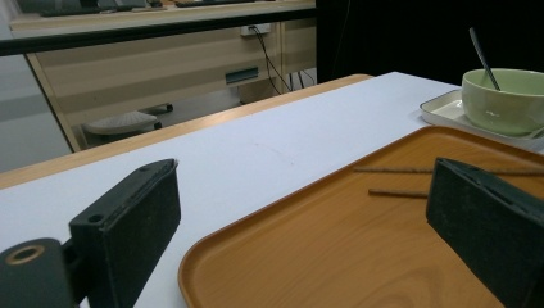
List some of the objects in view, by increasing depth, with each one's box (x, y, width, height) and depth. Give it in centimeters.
- brown wooden tray: [178, 127, 366, 181], 22.9 cm
- brown chopstick: [368, 189, 61, 10], 27.9 cm
- brown chopstick: [354, 166, 190, 10], 31.1 cm
- light green bowl: [461, 68, 83, 68], 33.2 cm
- white rectangular plate: [420, 90, 124, 61], 45.3 cm
- white power outlet: [241, 23, 30, 13], 146.3 cm
- gray stool: [83, 112, 79, 23], 173.2 cm

